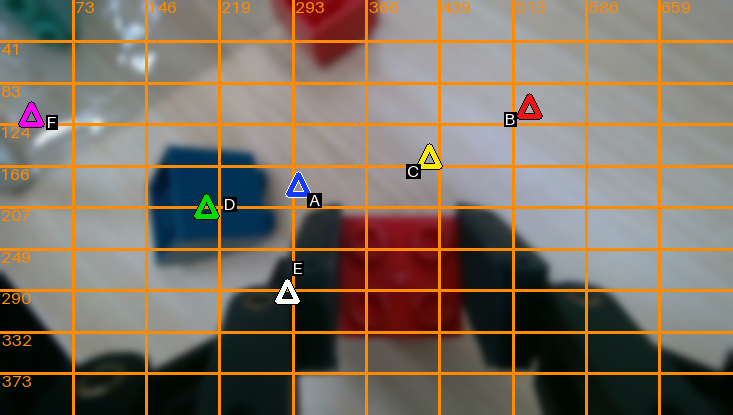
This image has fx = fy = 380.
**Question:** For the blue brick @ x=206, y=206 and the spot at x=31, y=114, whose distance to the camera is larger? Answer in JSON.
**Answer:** {"estimate": "spot at x=31, y=114"}

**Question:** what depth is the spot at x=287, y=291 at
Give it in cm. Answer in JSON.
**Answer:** {"estimate_cm": 7.2}

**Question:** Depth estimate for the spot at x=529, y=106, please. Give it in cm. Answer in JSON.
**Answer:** {"estimate_cm": 14.9}

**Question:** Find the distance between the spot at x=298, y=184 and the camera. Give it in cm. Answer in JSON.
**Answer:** {"estimate_cm": 14.5}

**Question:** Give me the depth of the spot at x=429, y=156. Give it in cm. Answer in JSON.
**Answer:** {"estimate_cm": 14.5}

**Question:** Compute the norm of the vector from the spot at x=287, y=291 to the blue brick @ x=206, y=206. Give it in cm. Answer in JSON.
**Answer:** {"estimate_cm": 5.9}

